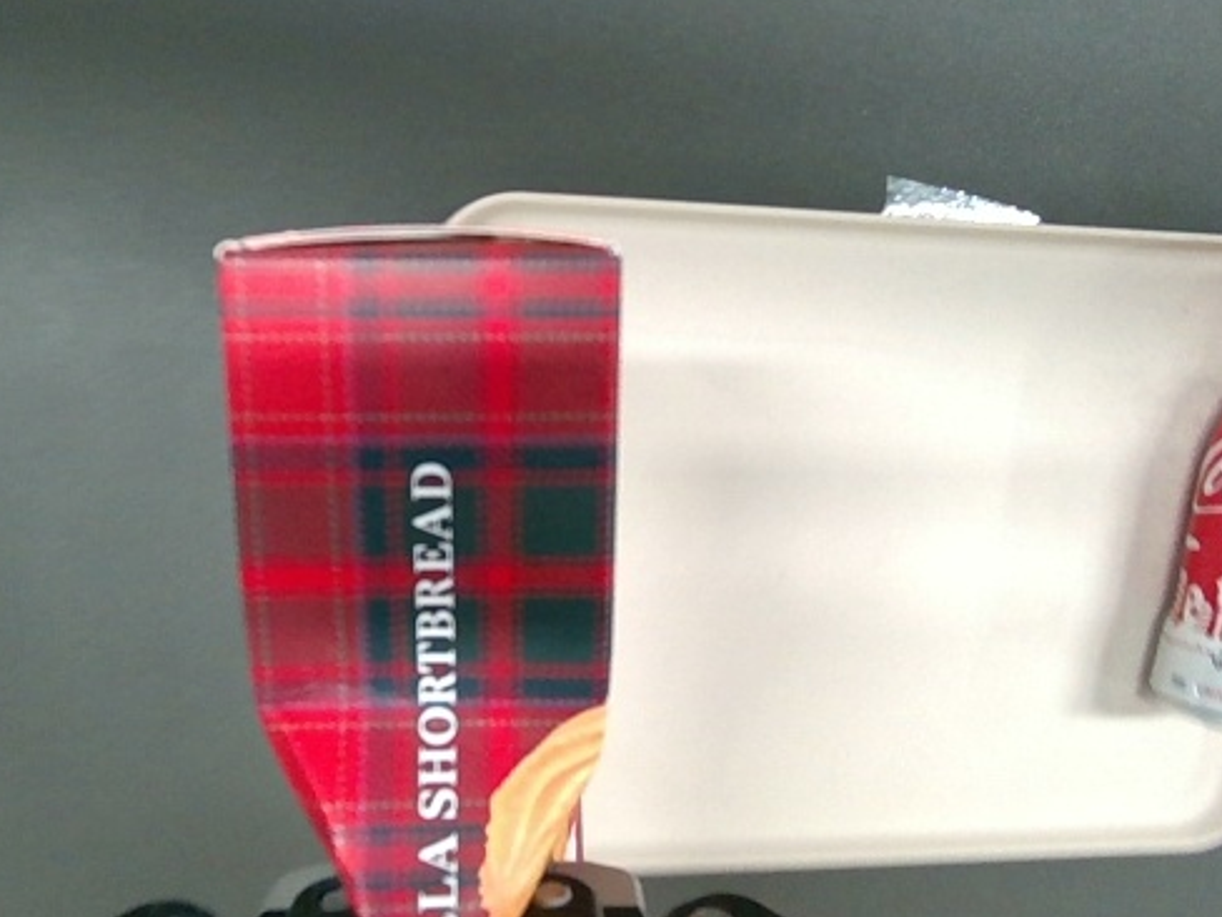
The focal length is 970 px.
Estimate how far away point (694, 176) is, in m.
0.365
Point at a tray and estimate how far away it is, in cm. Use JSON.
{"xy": [912, 437], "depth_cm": 39.2}
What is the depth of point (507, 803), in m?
0.109
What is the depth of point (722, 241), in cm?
36.9
